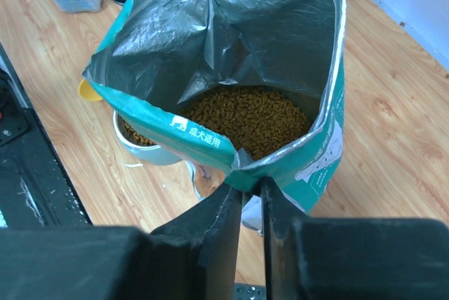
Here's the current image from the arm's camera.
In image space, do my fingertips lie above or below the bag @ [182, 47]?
below

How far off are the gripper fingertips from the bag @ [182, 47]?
11.2 cm

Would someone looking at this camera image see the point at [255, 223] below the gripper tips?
yes

